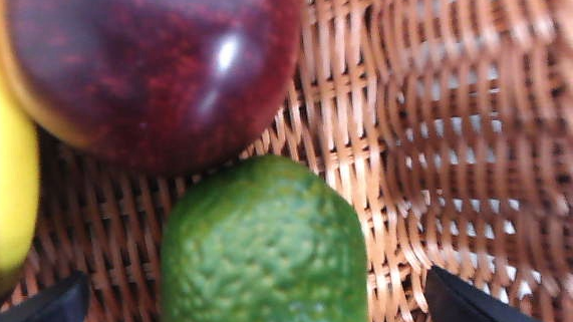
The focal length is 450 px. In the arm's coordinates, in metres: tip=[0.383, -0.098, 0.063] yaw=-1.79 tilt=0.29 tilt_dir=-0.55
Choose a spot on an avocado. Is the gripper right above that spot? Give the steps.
Avocado: at (267, 292)
Where the gripper would land: (263, 281)
Offset right in the image: about -0.002 m
Offset up in the image: about 0.007 m (measured in the arm's xy plane; from this camera angle, the point appears below the landing spot)
Image right, in the arm's axes = (cos(yaw), sin(yaw)) = (cos(-1.79), sin(-1.79)) = (-0.217, -0.976)
Image up, in the arm's axes = (-sin(yaw), cos(yaw)) = (0.976, -0.217)
Move = offset right * image right + offset up * image up = -0.002 * (-0.217, -0.976) + 0.007 * (0.976, -0.217) = (0.007, 0.000) m
Target = tip + move = (0.383, -0.098) + (0.007, 0.000) = (0.390, -0.098) m
Length of the move = sqrt(0.007^2 + 0.000^2) = 0.007 m
Lined up (within 0.02 m)? 0.007 < 0.02, so yes
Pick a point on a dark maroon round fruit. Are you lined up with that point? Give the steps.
Dark maroon round fruit: at (147, 41)
Where the gripper would land: (263, 281)
Offset right in the image: about -0.024 m
Offset up in the image: about 0.057 m
Image right, in the arm's axes = (cos(yaw), sin(yaw)) = (cos(-1.79), sin(-1.79)) = (-0.217, -0.976)
Image up, in the arm's axes = (-sin(yaw), cos(yaw)) = (0.976, -0.217)
Move = offset right * image right + offset up * image up = -0.024 * (-0.217, -0.976) + 0.057 * (0.976, -0.217) = (0.061, 0.011) m
Target = tip + move = (0.383, -0.098) + (0.061, 0.011) = (0.444, -0.087) m
Length of the move = sqrt(0.061^2 + 0.011^2) = 0.062 m
Lined up (within 0.02 m)? 0.062 >= 0.02, so no
